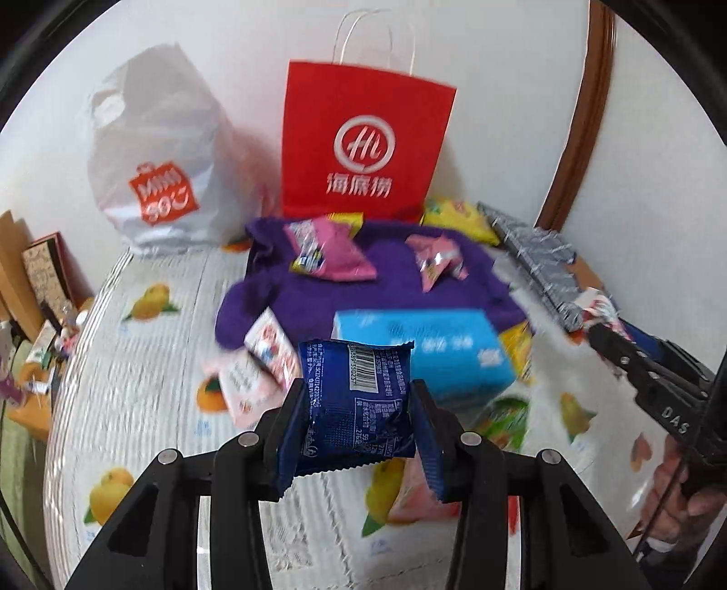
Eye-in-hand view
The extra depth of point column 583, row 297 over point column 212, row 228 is 0.062 m.
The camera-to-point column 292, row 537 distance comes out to 0.149 m.
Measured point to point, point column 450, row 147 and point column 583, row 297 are 0.396 m apart.
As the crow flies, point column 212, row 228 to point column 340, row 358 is 0.328 m.
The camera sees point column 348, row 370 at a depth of 0.117 m.
